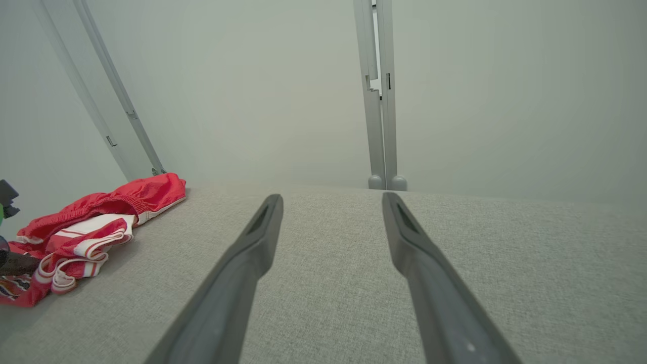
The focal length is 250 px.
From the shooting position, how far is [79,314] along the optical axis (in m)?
0.259

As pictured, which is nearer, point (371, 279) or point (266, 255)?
point (266, 255)

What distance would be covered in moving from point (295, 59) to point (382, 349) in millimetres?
647

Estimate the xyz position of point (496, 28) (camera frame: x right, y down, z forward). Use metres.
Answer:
(0.318, -0.285, 0.449)

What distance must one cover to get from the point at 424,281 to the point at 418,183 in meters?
0.636

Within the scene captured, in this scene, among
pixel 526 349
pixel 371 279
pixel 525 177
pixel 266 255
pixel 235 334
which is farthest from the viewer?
pixel 525 177

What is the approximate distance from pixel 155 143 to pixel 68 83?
1.349 ft

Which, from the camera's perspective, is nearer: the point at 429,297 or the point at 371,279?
the point at 429,297

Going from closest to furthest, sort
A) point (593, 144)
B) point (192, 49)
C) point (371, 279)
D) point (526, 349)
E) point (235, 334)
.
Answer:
point (235, 334), point (526, 349), point (371, 279), point (593, 144), point (192, 49)

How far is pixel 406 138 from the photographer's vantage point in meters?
0.620

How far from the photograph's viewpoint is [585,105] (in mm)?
443

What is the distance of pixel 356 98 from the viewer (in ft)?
2.051

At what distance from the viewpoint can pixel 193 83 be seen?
0.823m

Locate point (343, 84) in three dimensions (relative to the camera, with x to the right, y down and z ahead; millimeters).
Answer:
(49, -242, 622)

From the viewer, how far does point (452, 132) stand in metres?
0.567

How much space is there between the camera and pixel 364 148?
682 millimetres

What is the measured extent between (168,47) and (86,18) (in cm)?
38.2

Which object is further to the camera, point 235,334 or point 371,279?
point 371,279

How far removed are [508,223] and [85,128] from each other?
1055mm

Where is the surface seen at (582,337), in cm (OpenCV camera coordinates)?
(17.6, 10.6, 15.9)

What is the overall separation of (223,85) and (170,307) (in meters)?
0.699

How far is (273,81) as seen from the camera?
0.699 meters

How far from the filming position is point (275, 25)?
24.39 inches
